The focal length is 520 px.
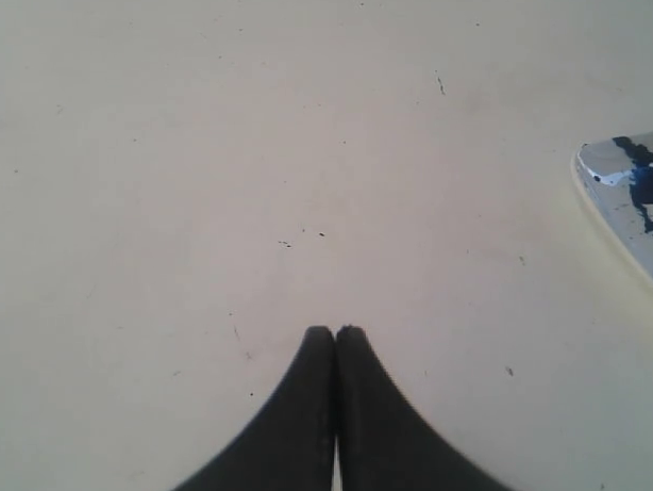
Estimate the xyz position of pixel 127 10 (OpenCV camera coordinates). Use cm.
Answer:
(-21.3, -25.1, 55.6)

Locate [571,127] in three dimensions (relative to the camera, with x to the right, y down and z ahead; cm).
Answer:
(18.5, -8.9, 39.5)

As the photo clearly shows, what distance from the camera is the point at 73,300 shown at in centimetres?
28.8

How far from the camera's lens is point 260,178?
1.174 feet

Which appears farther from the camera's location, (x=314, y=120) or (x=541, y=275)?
(x=314, y=120)

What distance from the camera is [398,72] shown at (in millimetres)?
453

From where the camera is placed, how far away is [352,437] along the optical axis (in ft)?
0.26

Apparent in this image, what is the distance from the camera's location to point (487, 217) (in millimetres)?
328

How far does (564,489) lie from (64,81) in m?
0.47

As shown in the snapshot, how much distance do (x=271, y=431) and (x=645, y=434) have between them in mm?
222

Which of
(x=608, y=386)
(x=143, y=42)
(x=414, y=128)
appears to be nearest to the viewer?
(x=608, y=386)

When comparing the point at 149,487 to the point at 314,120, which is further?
the point at 314,120

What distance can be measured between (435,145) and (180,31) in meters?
0.30

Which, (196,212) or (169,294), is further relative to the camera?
(196,212)

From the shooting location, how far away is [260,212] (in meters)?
0.33

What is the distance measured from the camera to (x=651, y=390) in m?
0.25

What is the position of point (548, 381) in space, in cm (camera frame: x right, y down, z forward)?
(10.5, 6.4, 25.1)

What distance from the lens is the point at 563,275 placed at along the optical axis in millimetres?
296

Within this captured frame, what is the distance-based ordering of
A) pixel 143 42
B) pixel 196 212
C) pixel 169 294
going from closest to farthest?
pixel 169 294 < pixel 196 212 < pixel 143 42

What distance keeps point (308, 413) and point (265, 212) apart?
0.26m

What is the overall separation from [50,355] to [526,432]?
0.23 meters

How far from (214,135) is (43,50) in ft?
0.77

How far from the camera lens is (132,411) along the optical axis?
0.802ft
